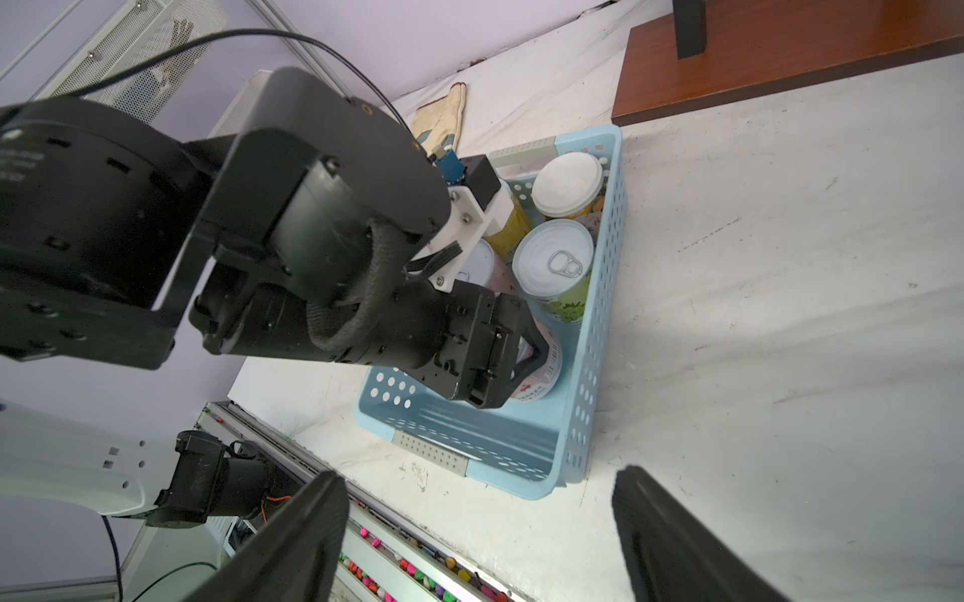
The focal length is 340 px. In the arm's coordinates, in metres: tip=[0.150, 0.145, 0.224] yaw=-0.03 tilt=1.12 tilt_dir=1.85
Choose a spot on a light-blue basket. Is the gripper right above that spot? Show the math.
Light-blue basket: pixel (520, 446)
Spot straight below the gripper: (632, 511)
Offset right in the image ≈ -0.086 m
Offset up in the image ≈ 0.049 m
Image right, in the arm's axes = (cos(yaw), sin(yaw)) = (cos(-0.03), sin(-0.03)) = (1.000, -0.030)
Image up, in the arm's axes = (-sin(yaw), cos(yaw)) = (0.030, 1.000)
Move = offset right * image right + offset up * image up = -0.086 * (1.000, -0.030) + 0.049 * (0.030, 1.000) = (-0.085, 0.052) m
Target = tip + move = (0.150, 0.145) + (-0.085, 0.052) = (0.065, 0.197) m
Length of the move = sqrt((-0.085)^2 + 0.052^2) = 0.100 m
Lined up (within 0.02 m)? 0.100 >= 0.02, so no
